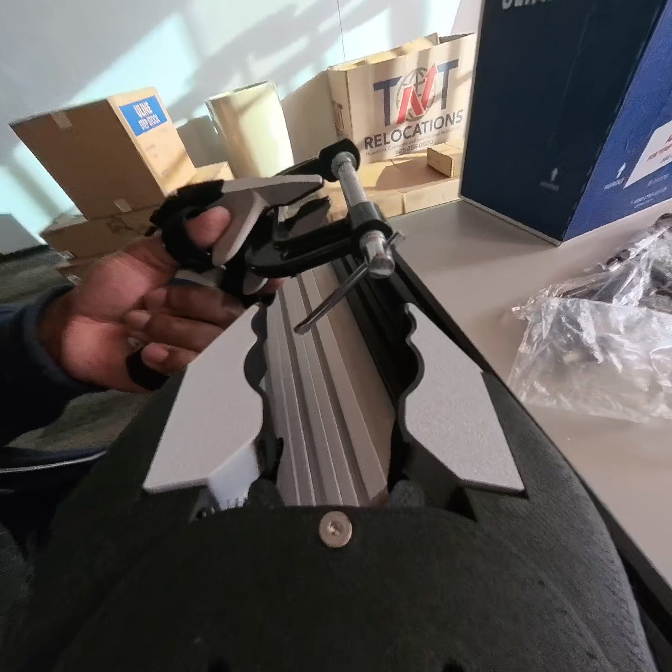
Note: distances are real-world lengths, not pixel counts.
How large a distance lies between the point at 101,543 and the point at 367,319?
28.8cm

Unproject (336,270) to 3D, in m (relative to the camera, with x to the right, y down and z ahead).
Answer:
(0.001, -0.097, 0.416)

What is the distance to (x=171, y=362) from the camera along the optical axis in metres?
0.168

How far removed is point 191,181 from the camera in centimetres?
202.4

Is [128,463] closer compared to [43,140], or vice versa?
[128,463]

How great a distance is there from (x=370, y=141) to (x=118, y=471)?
2.891 metres

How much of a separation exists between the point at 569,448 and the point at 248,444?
26.8cm

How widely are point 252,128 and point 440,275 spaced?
2.464m

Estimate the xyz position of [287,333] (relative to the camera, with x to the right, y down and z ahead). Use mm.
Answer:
(-58, -4, 335)

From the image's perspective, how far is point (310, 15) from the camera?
2.267 meters

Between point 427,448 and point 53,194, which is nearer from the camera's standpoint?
point 427,448

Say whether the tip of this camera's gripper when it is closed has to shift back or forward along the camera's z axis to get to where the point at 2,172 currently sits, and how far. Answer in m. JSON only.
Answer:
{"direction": "forward", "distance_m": 2.331}

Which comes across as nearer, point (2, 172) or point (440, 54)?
point (440, 54)

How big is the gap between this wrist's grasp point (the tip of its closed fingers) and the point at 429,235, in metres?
0.386

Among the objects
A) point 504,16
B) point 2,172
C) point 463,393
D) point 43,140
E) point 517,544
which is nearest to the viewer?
point 517,544

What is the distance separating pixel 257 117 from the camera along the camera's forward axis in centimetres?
214.2

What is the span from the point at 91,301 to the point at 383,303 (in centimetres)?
26.1

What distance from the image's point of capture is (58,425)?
127.1 centimetres

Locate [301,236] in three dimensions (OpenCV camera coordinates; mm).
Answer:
(-18, -53, 149)

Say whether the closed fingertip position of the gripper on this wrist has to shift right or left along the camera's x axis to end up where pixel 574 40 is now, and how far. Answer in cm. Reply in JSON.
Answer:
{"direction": "right", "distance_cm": 24.1}

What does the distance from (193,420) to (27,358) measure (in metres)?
0.188

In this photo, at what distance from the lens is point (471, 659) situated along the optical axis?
38 millimetres

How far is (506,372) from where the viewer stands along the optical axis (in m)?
0.278

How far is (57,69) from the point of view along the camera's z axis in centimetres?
215.2

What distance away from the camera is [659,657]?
11.6cm

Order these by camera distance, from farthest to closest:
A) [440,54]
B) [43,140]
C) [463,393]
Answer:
[440,54], [43,140], [463,393]

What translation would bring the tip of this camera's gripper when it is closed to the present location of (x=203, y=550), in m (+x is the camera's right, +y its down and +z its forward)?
(-0.021, 0.051, -0.106)
